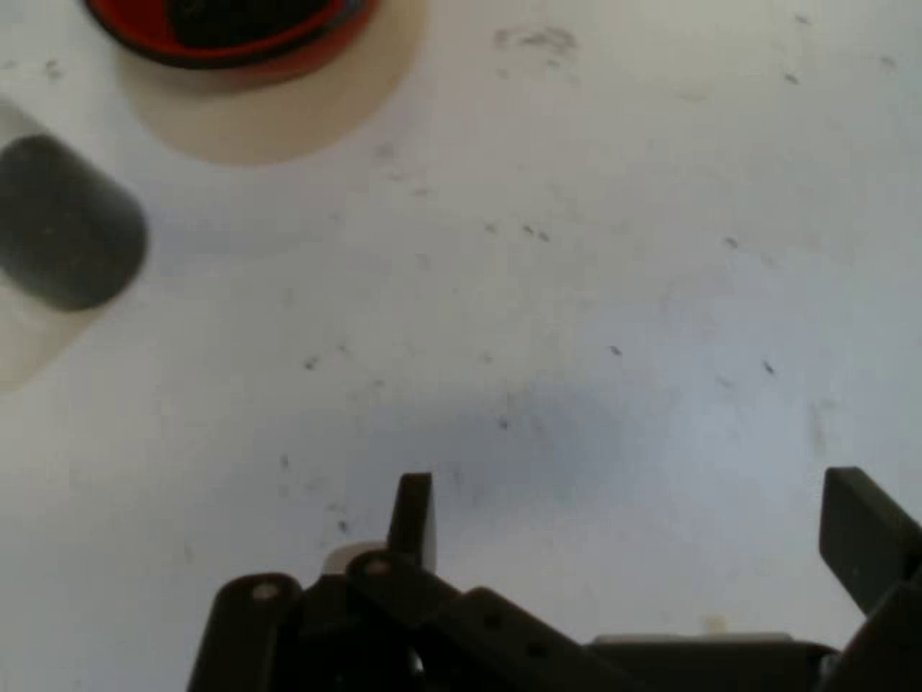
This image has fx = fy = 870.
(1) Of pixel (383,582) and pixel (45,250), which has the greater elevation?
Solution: pixel (383,582)
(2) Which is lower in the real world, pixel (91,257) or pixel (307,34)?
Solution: pixel (91,257)
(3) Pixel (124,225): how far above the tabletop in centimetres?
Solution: 2.0
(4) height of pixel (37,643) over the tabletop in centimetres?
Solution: 0.0
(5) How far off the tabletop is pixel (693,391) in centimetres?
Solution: 0.0
